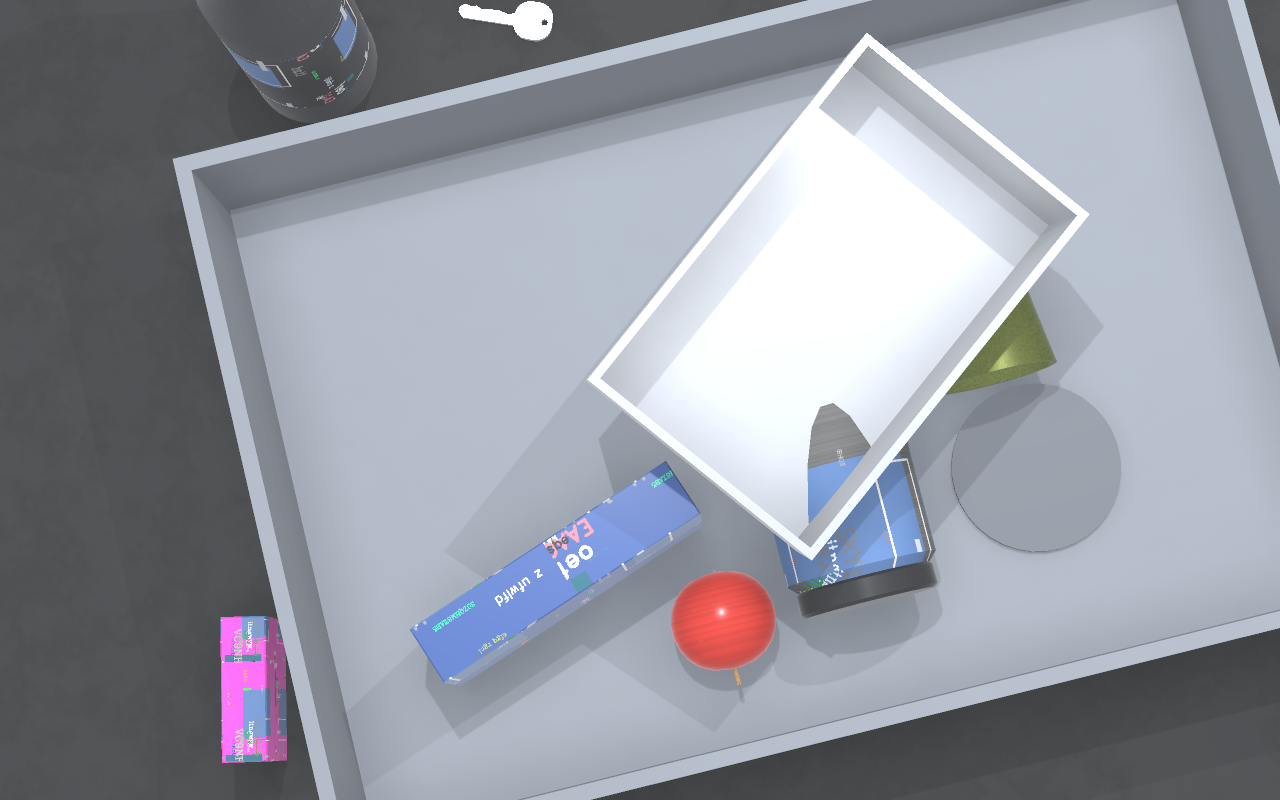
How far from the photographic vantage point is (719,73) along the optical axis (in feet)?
5.191

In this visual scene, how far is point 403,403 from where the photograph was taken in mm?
1601

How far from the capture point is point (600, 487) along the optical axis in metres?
1.591

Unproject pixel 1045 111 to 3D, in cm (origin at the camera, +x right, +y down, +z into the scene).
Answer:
(24.3, -17.3, 161.0)

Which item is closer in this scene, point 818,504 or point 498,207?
point 818,504

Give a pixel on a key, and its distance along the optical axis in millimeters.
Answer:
(520, 19), 1627 millimeters

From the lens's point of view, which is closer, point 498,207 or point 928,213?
point 928,213

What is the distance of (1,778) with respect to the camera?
1.584m

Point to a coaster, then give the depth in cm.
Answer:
[1036, 467], 158.0 cm

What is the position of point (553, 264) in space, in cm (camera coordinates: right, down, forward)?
(-5.2, -8.1, 160.8)

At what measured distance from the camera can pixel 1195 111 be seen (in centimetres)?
160.7

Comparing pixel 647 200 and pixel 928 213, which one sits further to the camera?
pixel 647 200

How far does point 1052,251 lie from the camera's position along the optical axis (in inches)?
56.25

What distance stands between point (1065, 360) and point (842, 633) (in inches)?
8.22

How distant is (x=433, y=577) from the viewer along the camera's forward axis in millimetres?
1588

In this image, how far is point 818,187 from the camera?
1505mm

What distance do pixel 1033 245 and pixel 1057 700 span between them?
271 mm

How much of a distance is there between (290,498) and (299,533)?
0.021 metres

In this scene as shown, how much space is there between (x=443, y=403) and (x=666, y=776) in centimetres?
28.1
